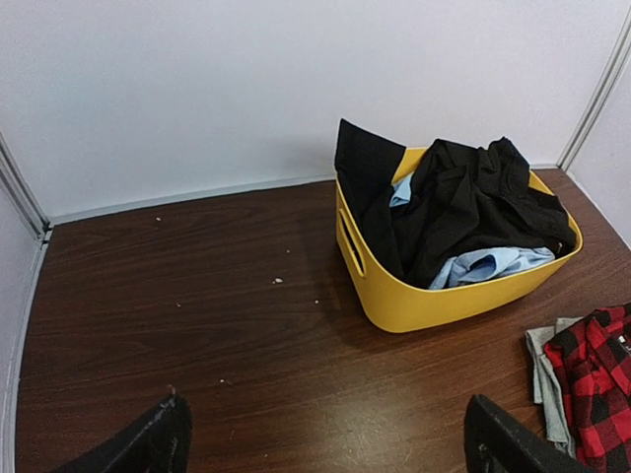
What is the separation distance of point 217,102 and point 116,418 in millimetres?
413

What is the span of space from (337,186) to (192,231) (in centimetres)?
22.6

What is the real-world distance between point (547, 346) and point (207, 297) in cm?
42.3

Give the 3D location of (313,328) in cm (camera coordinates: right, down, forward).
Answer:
(-1.2, 9.3, 36.9)

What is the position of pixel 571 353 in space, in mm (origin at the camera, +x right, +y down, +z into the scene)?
(301, 130, 313)

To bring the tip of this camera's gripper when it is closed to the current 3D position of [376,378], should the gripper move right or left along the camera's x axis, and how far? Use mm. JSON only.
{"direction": "right", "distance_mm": 55}

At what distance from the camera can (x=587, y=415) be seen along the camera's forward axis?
251 mm

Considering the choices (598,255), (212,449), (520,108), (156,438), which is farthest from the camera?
(520,108)

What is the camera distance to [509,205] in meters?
0.345

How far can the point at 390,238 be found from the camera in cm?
37.1

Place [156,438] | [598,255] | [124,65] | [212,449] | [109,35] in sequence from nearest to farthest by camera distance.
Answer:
1. [156,438]
2. [212,449]
3. [109,35]
4. [124,65]
5. [598,255]

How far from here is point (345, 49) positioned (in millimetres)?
403

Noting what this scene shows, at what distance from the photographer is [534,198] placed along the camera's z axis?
38.9 cm

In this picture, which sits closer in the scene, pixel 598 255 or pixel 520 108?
pixel 598 255

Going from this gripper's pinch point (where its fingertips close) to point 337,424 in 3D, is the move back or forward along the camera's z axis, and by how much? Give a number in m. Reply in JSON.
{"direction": "forward", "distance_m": 0.208}

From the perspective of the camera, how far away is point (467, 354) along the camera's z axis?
35.9 cm

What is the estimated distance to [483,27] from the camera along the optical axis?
1.334ft

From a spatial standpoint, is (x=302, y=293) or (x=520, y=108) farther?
(x=520, y=108)

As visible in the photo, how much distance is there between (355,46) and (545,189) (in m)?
0.336

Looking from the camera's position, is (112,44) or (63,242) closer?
(112,44)

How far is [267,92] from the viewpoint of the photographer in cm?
42.4

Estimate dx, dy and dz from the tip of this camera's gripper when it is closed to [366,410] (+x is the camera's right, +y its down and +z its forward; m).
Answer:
(0.043, 0.116, 0.219)

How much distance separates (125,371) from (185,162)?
0.314m

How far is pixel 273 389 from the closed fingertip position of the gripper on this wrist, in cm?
25.1

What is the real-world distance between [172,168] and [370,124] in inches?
12.68

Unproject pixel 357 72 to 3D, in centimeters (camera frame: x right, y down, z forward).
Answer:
(4.9, -25.2, 43.5)

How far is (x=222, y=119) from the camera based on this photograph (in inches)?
17.23
